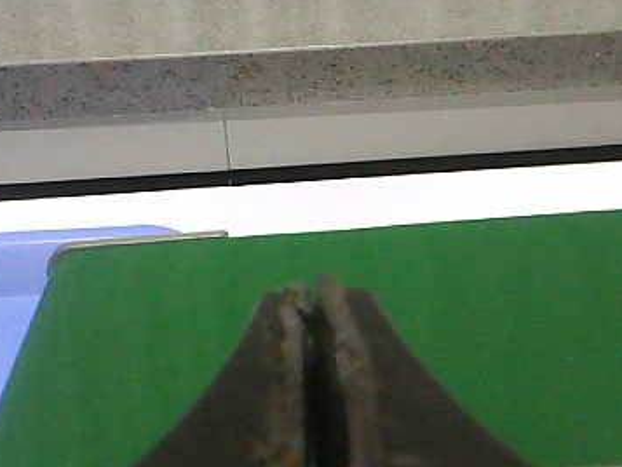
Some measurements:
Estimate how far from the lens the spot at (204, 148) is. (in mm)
574
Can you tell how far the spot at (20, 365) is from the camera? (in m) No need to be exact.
0.32
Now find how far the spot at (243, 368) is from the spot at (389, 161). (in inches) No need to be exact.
20
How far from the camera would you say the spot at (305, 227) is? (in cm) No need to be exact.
52
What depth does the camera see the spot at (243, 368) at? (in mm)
96
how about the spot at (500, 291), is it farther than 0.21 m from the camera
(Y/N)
Y
